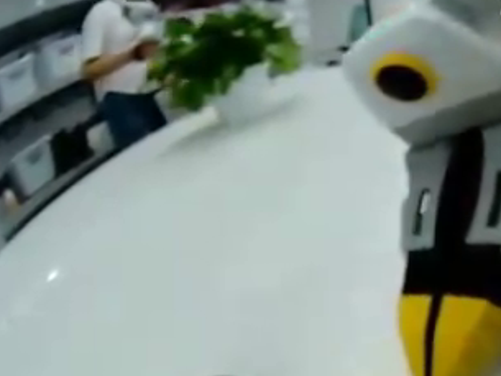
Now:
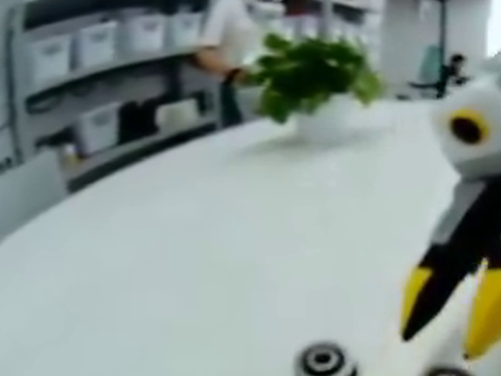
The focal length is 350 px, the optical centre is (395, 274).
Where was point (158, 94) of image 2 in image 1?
[87, 116]
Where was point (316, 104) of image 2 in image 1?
[229, 81]
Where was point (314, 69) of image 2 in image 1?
[220, 44]
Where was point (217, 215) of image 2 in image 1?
[126, 228]
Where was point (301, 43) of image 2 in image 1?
[203, 21]
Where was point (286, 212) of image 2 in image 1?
[195, 206]
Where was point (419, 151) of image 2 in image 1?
[349, 108]
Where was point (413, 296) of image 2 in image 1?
moved
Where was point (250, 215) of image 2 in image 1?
[157, 219]
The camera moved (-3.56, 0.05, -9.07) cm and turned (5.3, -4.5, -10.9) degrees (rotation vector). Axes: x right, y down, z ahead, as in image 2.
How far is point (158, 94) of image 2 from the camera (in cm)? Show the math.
Same point in image 1: (87, 116)
Lens distortion: too large to triangulate
Depth by eye: about 189.0 cm
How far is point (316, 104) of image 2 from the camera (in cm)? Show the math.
Same point in image 1: (229, 81)
Lens distortion: too large to triangulate
Depth by eye: about 73.9 cm
